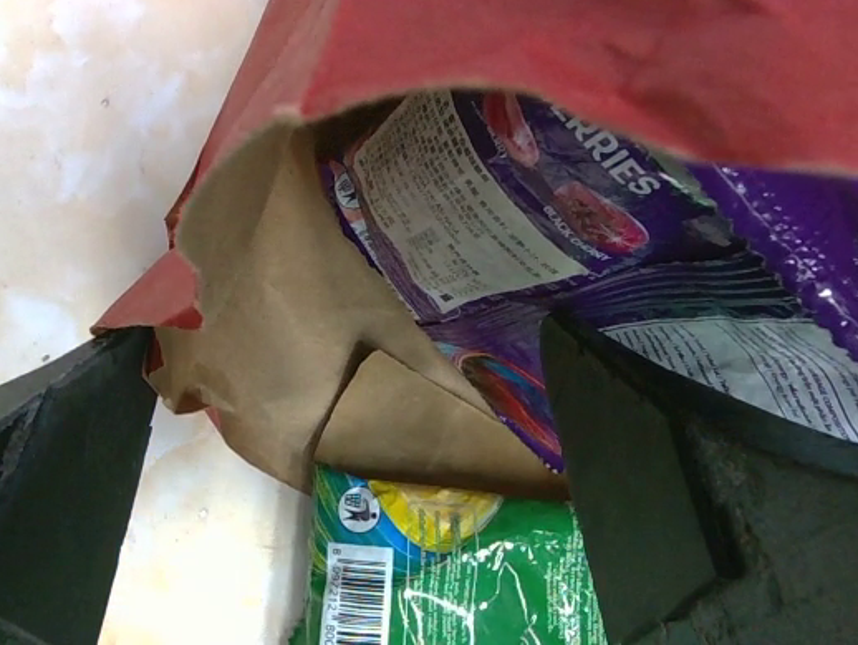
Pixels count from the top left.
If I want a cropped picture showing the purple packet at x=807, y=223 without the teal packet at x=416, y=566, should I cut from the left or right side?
left
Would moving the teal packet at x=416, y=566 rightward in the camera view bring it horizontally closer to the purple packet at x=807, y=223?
yes
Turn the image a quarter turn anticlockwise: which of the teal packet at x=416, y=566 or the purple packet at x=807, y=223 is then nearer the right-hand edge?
the teal packet
